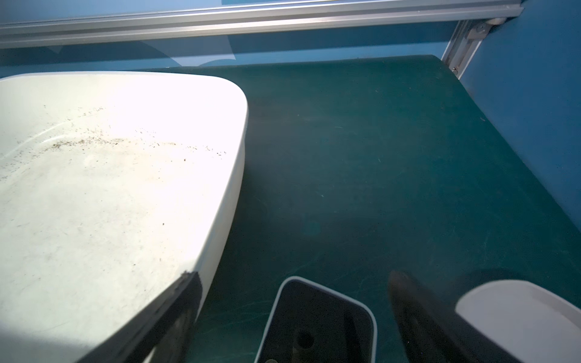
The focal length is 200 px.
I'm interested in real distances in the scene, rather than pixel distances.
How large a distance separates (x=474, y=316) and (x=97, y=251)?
0.328 m

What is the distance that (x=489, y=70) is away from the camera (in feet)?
1.065

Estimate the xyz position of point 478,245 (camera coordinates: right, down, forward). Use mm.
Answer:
(174, 63, 189)

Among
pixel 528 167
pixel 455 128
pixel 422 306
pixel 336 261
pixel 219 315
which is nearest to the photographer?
pixel 422 306

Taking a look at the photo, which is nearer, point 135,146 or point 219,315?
point 219,315

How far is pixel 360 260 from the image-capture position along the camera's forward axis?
182 millimetres

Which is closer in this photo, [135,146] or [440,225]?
[440,225]

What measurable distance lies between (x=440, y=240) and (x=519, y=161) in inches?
6.22

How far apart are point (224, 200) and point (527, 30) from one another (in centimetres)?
43.8

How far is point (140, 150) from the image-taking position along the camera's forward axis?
275mm

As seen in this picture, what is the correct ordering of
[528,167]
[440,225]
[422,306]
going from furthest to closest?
[528,167]
[440,225]
[422,306]

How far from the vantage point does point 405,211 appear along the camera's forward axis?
211 mm

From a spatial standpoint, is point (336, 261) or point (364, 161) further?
point (364, 161)

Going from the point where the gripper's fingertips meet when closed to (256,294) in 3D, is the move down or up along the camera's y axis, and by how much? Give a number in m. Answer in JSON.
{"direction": "down", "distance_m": 0.043}

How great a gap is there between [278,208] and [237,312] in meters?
0.091

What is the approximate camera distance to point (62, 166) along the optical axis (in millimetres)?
266

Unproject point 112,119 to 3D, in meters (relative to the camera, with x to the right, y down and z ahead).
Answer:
(-0.252, -0.070, 0.289)

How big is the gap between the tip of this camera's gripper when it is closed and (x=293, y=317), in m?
0.080

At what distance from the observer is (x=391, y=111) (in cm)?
30.7

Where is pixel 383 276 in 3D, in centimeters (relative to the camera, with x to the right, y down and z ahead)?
(8.0, 8.3, 17.4)

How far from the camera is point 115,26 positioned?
0.355m

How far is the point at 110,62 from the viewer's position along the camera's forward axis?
0.430 meters

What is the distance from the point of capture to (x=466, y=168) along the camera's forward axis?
240 millimetres

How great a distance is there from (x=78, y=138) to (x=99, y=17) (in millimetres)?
224

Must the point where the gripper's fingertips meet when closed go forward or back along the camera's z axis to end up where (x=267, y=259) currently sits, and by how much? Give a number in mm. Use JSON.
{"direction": "forward", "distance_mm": 88}

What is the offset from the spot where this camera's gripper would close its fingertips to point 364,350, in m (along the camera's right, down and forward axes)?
(0.051, 0.066, 0.047)

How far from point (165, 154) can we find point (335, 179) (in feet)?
0.724
